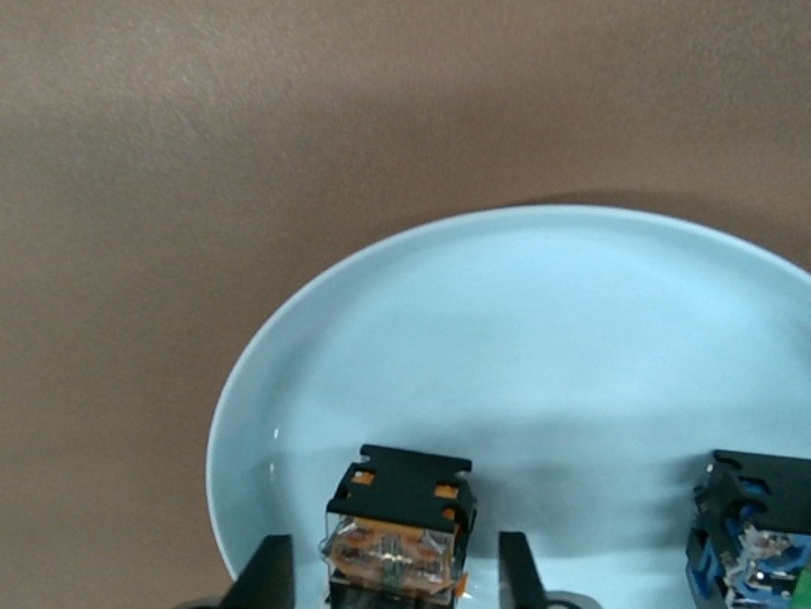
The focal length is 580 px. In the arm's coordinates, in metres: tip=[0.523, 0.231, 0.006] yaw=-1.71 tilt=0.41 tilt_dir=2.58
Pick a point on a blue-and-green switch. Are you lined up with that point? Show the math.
Blue-and-green switch: pixel (795, 578)
Going straight down, the gripper lands at: (397, 562)
Offset right in the image ≈ 0.096 m
Offset up in the image ≈ 0.024 m (measured parallel to the ground, though from here the point appears below the landing spot)
Image right, in the arm's axes = (cos(yaw), sin(yaw)) = (cos(-1.71), sin(-1.71)) = (-0.139, -0.990)
Image up, in the arm's axes = (-sin(yaw), cos(yaw)) = (0.990, -0.139)
Move = offset right × image right + offset up × image up = 0.096 × (-0.139, -0.990) + 0.024 × (0.990, -0.139) = (0.010, -0.098) m
Target = tip + move = (0.523, 0.231) + (0.010, -0.098) = (0.533, 0.133) m
Distance to move = √(0.010² + (-0.098)²) = 0.099 m
Lined up (within 0.02 m)? 0.099 ≥ 0.02, so no
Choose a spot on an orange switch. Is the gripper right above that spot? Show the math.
Orange switch: pixel (397, 550)
Going straight down, the gripper lands at: (397, 562)
Offset right in the image ≈ 0.004 m
Offset up in the image ≈ 0.020 m
Image right, in the arm's axes = (cos(yaw), sin(yaw)) = (cos(-1.71), sin(-1.71)) = (-0.139, -0.990)
Image up, in the arm's axes = (-sin(yaw), cos(yaw)) = (0.990, -0.139)
Move = offset right × image right + offset up × image up = 0.004 × (-0.139, -0.990) + 0.020 × (0.990, -0.139) = (0.019, -0.007) m
Target = tip + move = (0.523, 0.231) + (0.019, -0.007) = (0.542, 0.224) m
Distance to move = √(0.019² + (-0.007)²) = 0.02025 m
Lined up (within 0.02 m)? 0.02025 ≥ 0.02, so no
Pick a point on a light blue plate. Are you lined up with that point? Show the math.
Light blue plate: pixel (579, 339)
Going straight down, the gripper lands at: (397, 562)
Offset right in the image ≈ 0.045 m
Offset up in the image ≈ 0.067 m
Image right, in the arm's axes = (cos(yaw), sin(yaw)) = (cos(-1.71), sin(-1.71)) = (-0.139, -0.990)
Image up, in the arm's axes = (-sin(yaw), cos(yaw)) = (0.990, -0.139)
Move = offset right × image right + offset up × image up = 0.045 × (-0.139, -0.990) + 0.067 × (0.990, -0.139) = (0.060, -0.054) m
Target = tip + move = (0.523, 0.231) + (0.060, -0.054) = (0.583, 0.177) m
Distance to move = √(0.060² + (-0.054)²) = 0.081 m
Lined up (within 0.02 m)? 0.081 ≥ 0.02, so no
